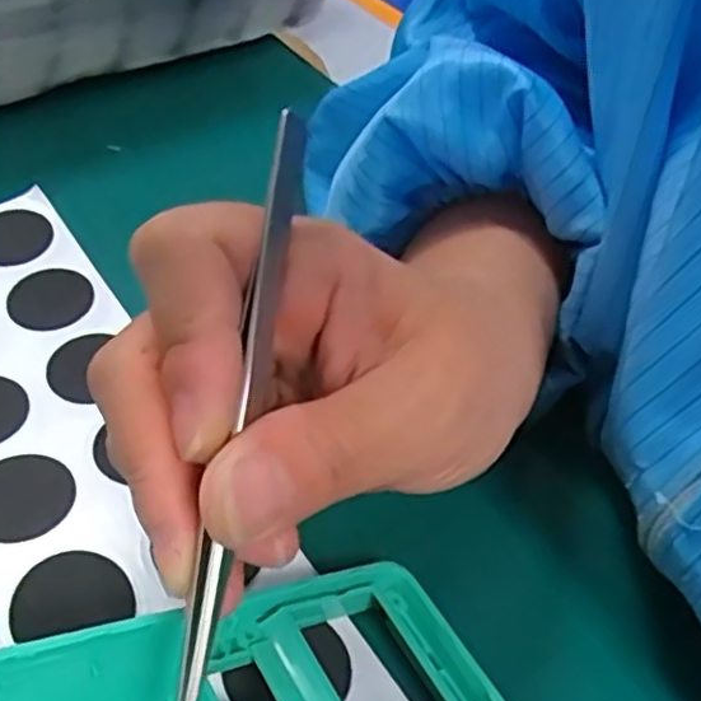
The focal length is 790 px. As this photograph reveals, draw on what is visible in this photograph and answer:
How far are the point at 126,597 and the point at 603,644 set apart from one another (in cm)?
11.7

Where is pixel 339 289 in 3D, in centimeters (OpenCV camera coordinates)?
(-0.3, -1.2, 15.9)

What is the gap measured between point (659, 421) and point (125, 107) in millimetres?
295

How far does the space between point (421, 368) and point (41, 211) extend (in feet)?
0.634

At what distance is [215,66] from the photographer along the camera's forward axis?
415 mm

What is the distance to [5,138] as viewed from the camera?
347 millimetres

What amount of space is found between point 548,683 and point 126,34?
32.9 cm

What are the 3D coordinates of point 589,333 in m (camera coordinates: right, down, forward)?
(0.061, -0.004, 0.222)

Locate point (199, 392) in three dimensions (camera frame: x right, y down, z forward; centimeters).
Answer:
(-2.7, 0.7, 13.4)

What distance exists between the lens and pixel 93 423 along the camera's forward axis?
22.5 cm

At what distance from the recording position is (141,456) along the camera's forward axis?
0.465 feet

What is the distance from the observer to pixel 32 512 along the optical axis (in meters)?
0.198

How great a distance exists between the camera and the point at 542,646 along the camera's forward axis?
0.674 ft

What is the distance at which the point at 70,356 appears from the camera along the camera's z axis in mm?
245

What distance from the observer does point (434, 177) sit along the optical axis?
0.810 ft

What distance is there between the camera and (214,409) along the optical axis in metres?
0.135
